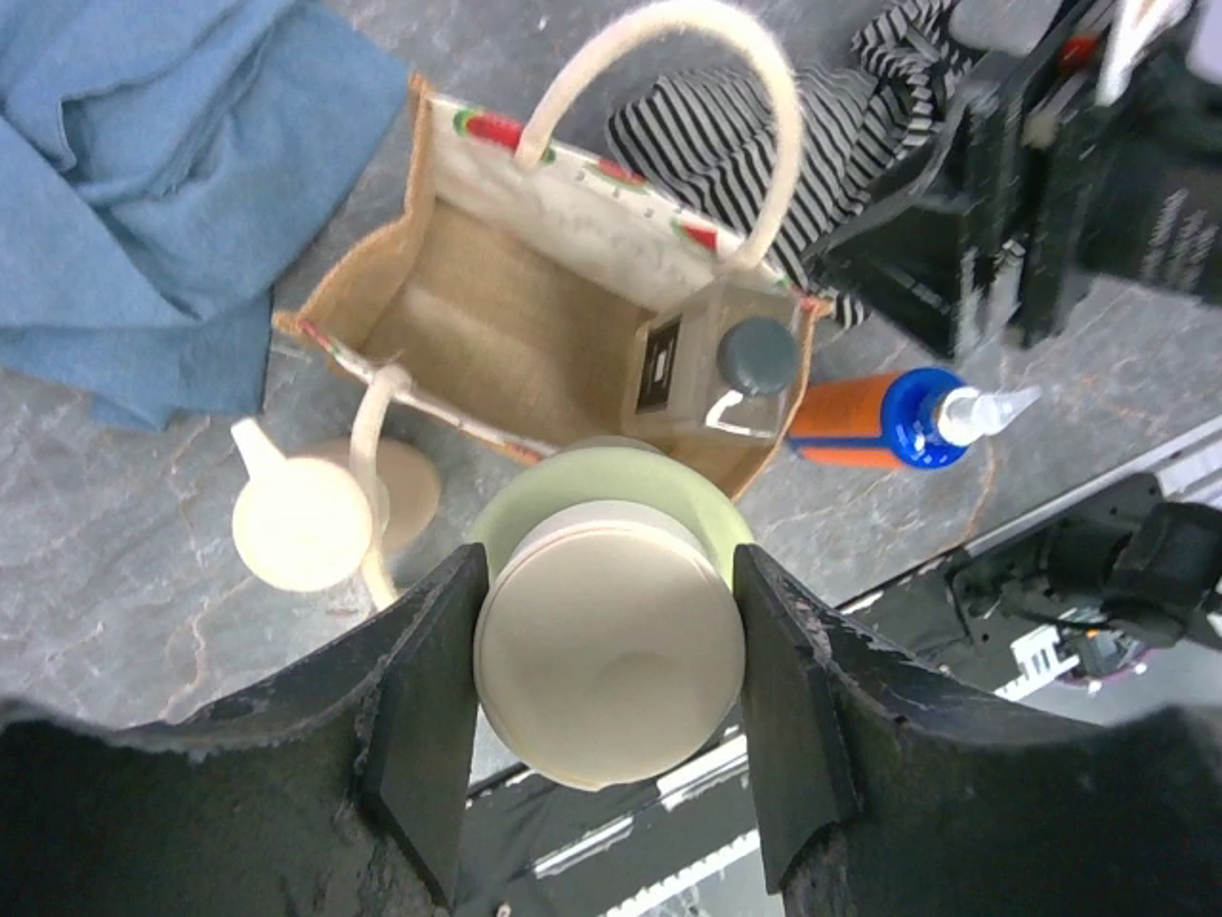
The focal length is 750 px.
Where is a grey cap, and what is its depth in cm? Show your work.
Location: (757, 352)
Endpoints: (722, 376), (793, 340)
Size in the image = sqrt((793 - 722)^2 + (376 - 340)^2) = 80 px
Real size: about 3.6 cm
Distance = focal length * real size / size in the image = 750 * 3.6 / 80 = 33.8 cm
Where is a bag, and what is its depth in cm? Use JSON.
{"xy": [520, 272], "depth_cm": 47.9}
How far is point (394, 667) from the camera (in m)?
0.085
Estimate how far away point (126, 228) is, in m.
0.395
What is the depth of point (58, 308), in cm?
38.5
